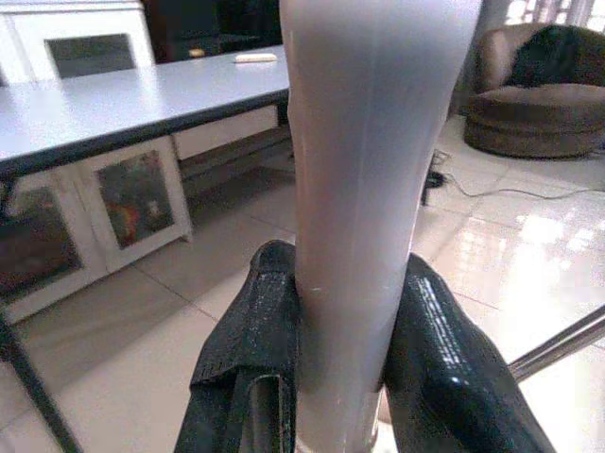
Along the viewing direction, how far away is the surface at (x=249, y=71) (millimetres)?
Approx. 949 millimetres
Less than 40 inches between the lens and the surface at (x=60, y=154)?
Yep
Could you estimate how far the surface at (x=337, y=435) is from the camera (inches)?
Approx. 3.6 inches
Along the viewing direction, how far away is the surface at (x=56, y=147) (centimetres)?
Approx. 49.4 centimetres
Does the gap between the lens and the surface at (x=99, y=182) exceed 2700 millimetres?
Nope
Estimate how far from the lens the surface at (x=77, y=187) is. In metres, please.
Approx. 1.180 metres
